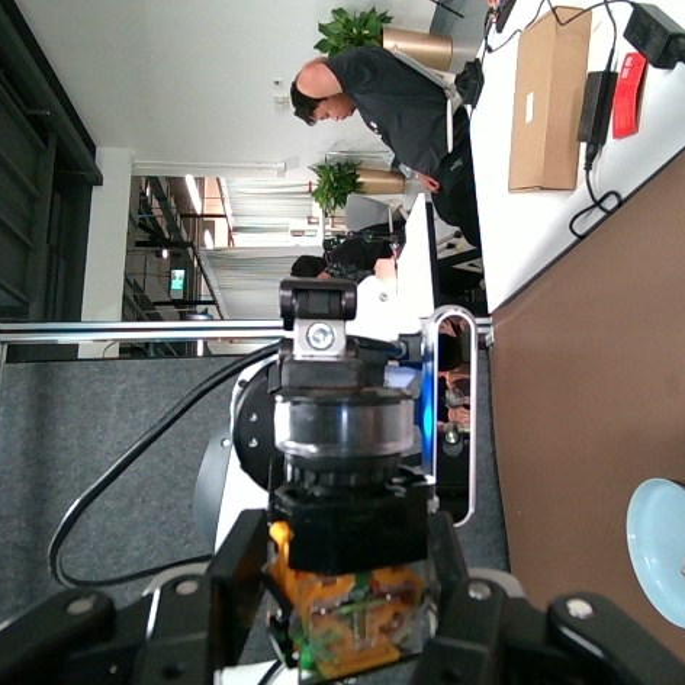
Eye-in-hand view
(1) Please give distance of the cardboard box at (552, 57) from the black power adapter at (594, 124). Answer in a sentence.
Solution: My estimate is 148 millimetres.
